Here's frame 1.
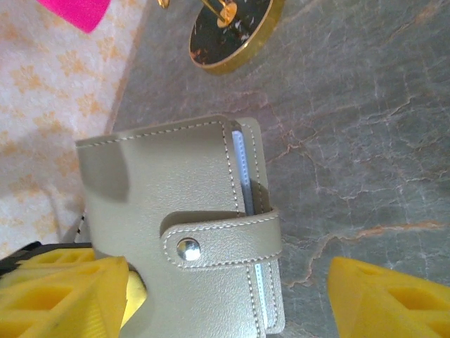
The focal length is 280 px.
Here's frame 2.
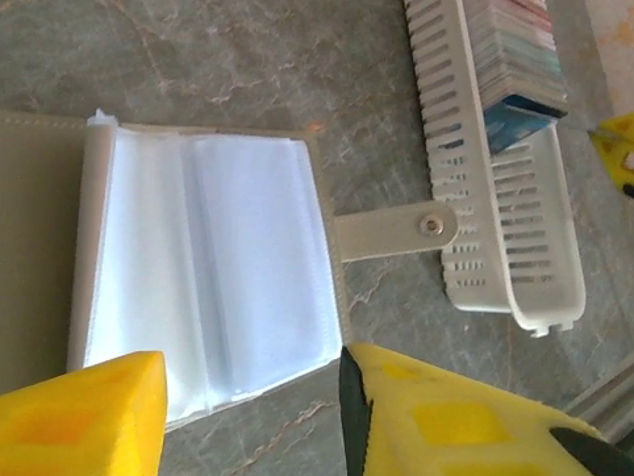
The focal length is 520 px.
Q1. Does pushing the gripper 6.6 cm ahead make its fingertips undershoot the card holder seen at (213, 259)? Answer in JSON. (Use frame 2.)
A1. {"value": true}

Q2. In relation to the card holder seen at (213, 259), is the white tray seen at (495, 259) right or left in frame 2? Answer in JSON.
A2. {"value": "right"}

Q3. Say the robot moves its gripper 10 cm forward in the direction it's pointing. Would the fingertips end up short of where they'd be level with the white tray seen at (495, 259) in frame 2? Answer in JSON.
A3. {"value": true}

